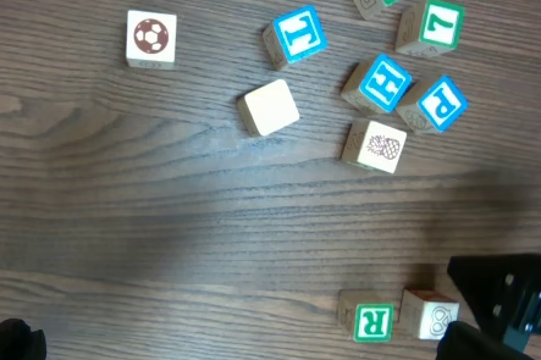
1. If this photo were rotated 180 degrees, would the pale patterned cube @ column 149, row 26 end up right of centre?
yes
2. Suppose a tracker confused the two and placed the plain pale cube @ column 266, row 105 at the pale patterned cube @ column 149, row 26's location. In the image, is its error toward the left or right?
left
